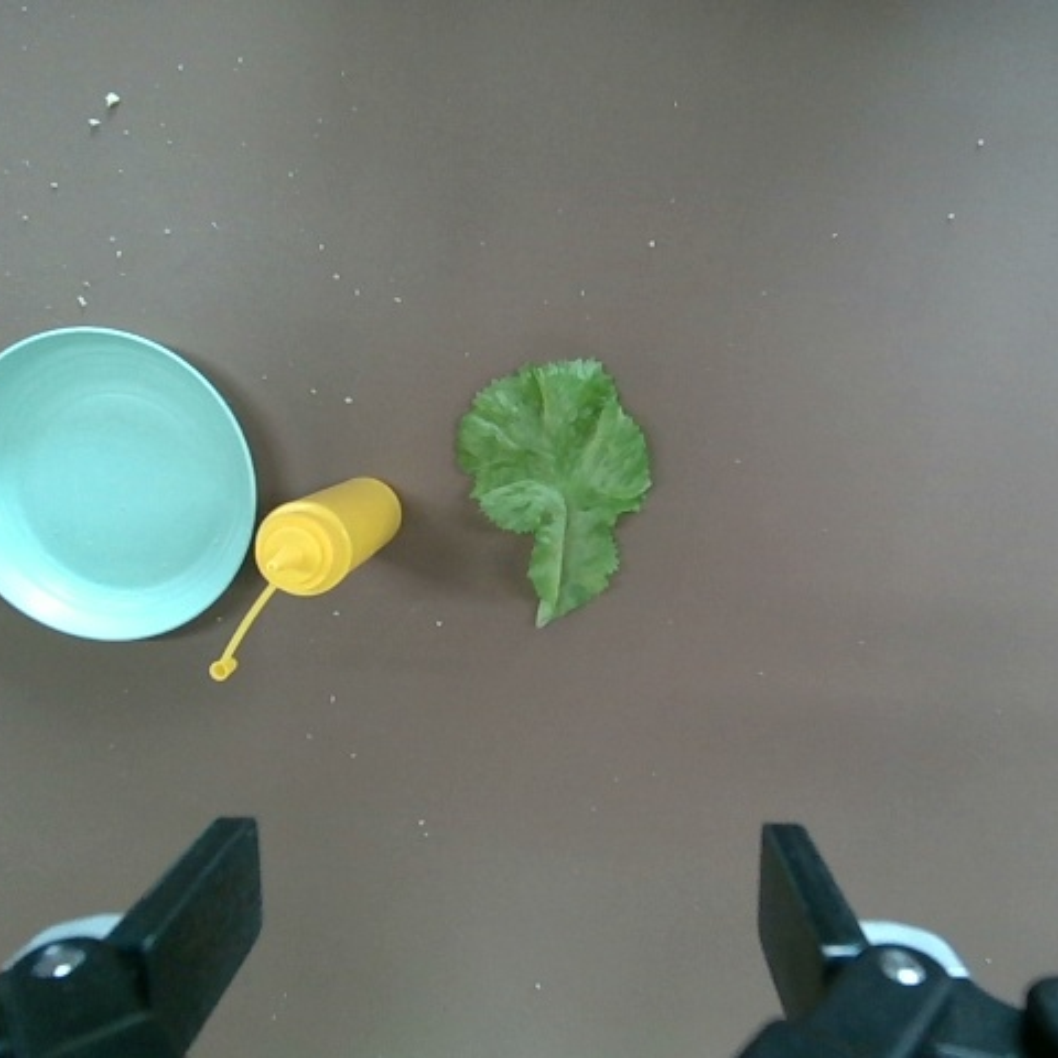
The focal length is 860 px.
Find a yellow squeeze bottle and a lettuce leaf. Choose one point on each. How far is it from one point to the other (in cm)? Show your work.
Yellow squeeze bottle: at (316, 538), depth ≈ 41.0 cm
Lettuce leaf: at (552, 450), depth ≈ 54.4 cm
Gap across the image ≈ 12.3 cm
Depth gap = 54.4 - 41.0 = 13.4 cm
Straight-line distance = √(gap across the image² + depth gap²) = √(12.3² + 13.4²) = 18.2 cm
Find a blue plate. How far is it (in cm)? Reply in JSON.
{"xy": [95, 461], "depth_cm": 55.1}
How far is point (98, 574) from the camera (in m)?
0.564
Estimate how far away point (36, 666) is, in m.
0.581
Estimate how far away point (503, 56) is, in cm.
51.3
